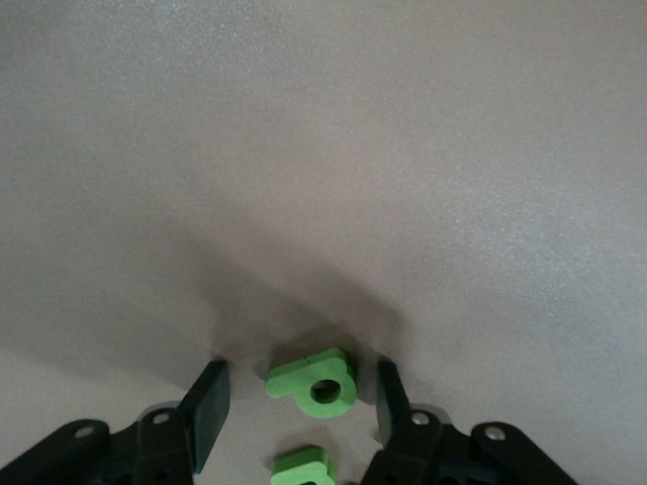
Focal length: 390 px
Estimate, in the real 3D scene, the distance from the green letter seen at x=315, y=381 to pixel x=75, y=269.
~98 mm
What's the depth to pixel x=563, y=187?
~133 mm
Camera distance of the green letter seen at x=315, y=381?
~145 mm
